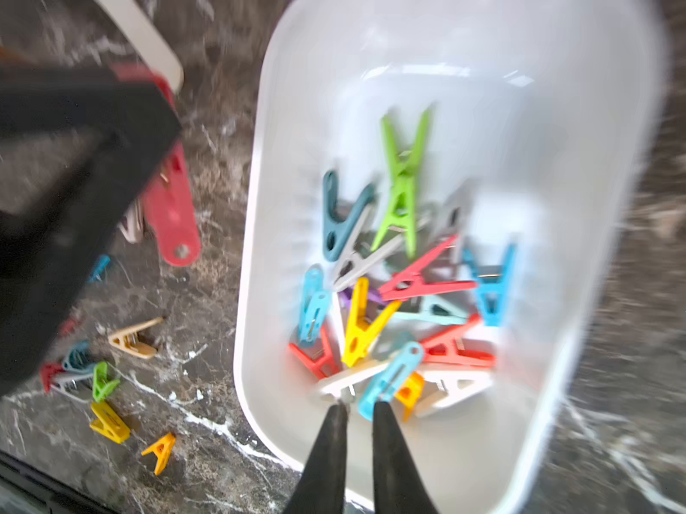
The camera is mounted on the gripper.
<question>Estimate the distance from the camera to point <22, 344>. (in millimetres) Just the number.</question>
<answer>73</answer>
<question>How far off is point <441, 262> from whoever took this picture, in millimetres? Just the number.</question>
<answer>178</answer>
<question>Tell me the distance between the camera and point <96, 168>. (in millimetres) Just the number.</question>
<answer>79</answer>
